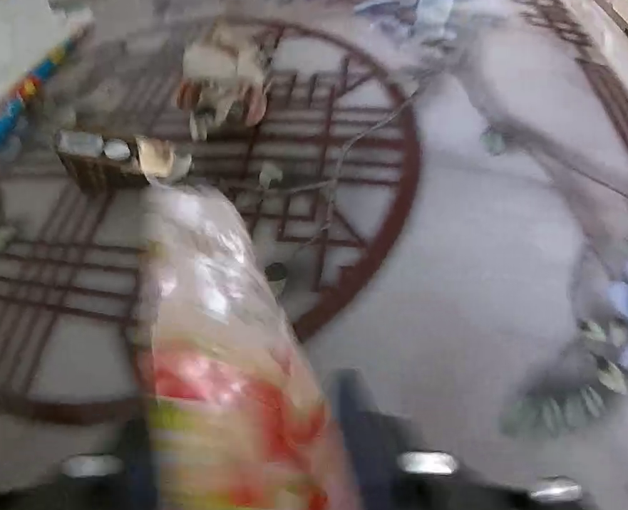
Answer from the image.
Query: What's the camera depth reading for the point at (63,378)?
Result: Approximately 197 mm.
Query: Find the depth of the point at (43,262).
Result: Approximately 245 mm.
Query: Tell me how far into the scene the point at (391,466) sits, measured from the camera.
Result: Approximately 74 mm.
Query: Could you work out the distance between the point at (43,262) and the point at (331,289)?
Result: Approximately 185 mm.
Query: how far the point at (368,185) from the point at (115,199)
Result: Approximately 167 mm.
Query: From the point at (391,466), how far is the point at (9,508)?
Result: Approximately 71 mm.
